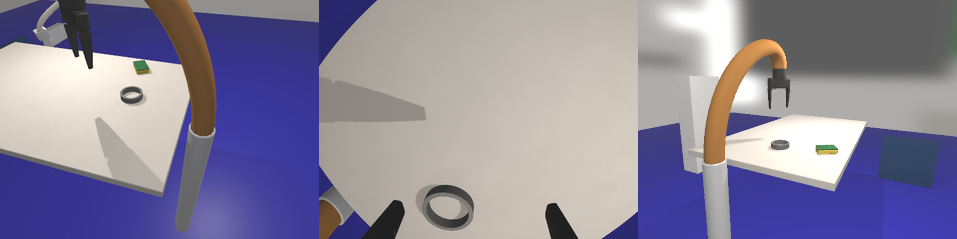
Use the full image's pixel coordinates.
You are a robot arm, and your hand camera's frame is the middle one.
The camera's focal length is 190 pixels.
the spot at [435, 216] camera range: 0.322 m
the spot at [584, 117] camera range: 0.279 m
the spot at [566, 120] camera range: 0.281 m
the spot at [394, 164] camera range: 0.309 m
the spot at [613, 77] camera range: 0.260 m
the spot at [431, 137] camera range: 0.295 m
